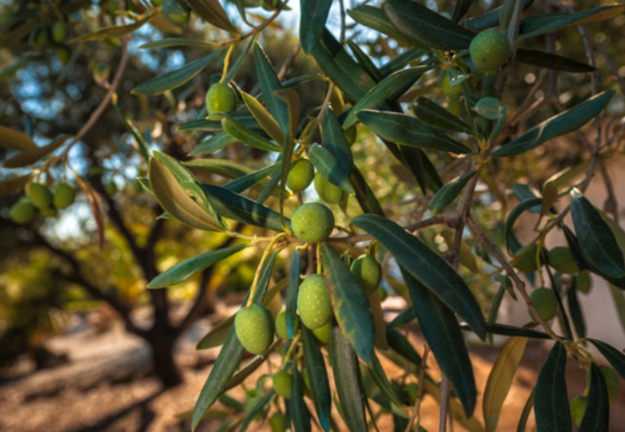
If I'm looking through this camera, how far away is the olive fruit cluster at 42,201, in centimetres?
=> 44.2 cm
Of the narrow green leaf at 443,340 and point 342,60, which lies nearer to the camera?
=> the narrow green leaf at 443,340
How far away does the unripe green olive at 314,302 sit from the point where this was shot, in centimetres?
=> 25.7 cm
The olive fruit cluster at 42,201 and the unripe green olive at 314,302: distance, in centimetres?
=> 25.6 cm
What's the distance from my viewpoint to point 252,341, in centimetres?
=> 26.2 cm
